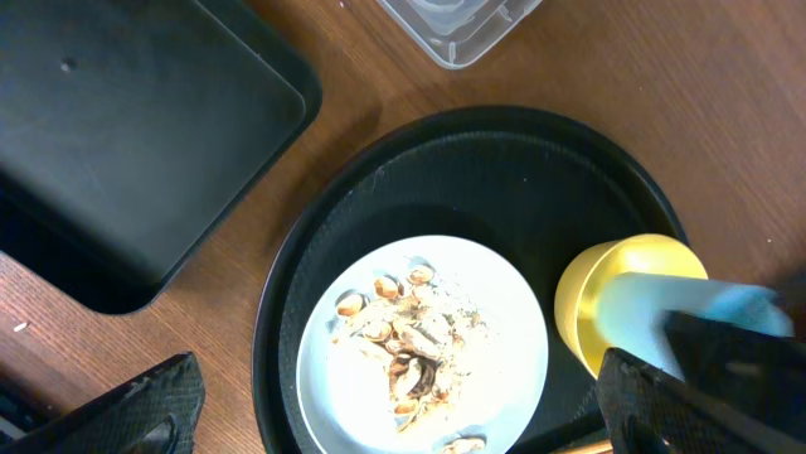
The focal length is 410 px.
To get to the black tray at (501, 177), must the white plate at (343, 395) move right or left in the picture? -> Right
Down or up in the image: which way moves the gripper toward the white plate at (343, 395)? -> Down
